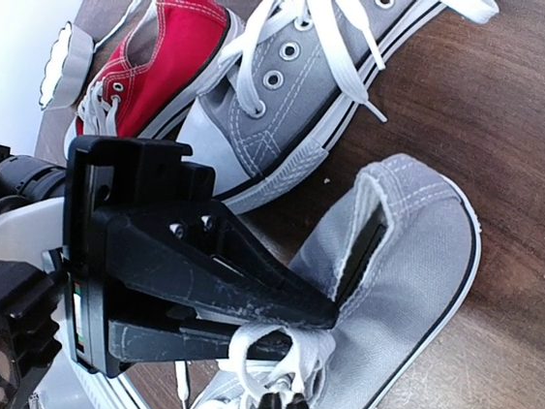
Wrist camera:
> A robot computes the horizontal offset from the grey sneaker @ (394, 251) to the red shoe @ (142, 92) in image pixels, with x increasing rightward. Is that offset negative or positive?
negative
> In a swap of the red shoe @ (142, 92) and the grey sneaker @ (394, 251), is the grey sneaker @ (394, 251)'s trip across the image toward the right or left?
left
> With a dark bar growing down from the image's top, would the grey sneaker @ (394, 251) stay uncovered longer than the red shoe @ (142, 92)?
yes
